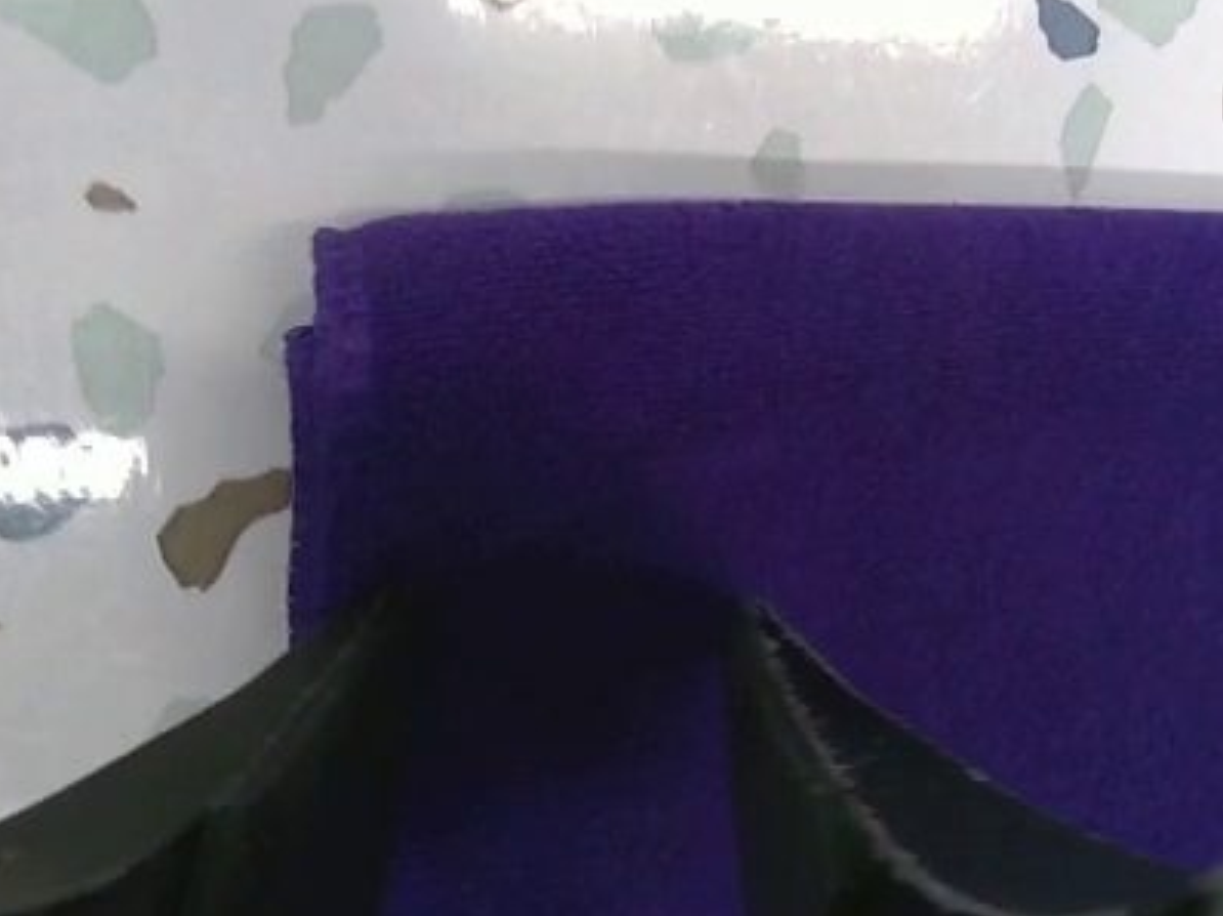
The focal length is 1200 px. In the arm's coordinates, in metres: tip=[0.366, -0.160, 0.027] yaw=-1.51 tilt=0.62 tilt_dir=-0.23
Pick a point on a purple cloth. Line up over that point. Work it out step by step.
Purple cloth: at (1009, 444)
Spot straight below the gripper: (562, 619)
Gap right in the picture ≈ 0.058 m
Gap up in the picture ≈ 0.019 m
Picture right, in the arm's axes = (cos(yaw), sin(yaw)) = (cos(-1.51), sin(-1.51)) = (0.061, -0.998)
Picture up, in the arm's axes = (-sin(yaw), cos(yaw)) = (0.998, 0.061)
Move = gap right × picture right + gap up × picture up = 0.058 × (0.061, -0.998) + 0.019 × (0.998, 0.061) = (0.022, -0.057) m
Goal = tip + move = (0.366, -0.160) + (0.022, -0.057) = (0.388, -0.217) m
Length of the move = √(0.022² + (-0.057)²) = 0.061 m
Lined up already (within 0.02 m)? 0.061 ≥ 0.02, so no
